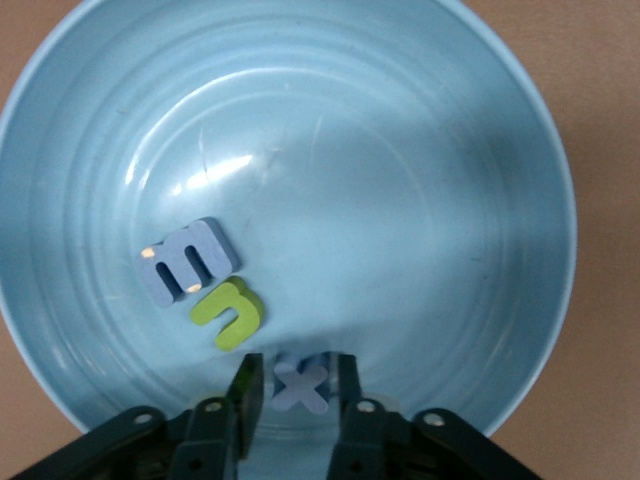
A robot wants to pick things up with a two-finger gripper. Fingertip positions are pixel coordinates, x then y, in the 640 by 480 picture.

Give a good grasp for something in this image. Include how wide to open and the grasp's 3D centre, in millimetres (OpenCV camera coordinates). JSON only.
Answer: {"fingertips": [[165, 207], [237, 365]], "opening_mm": 71, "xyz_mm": [-48, 18, 155]}

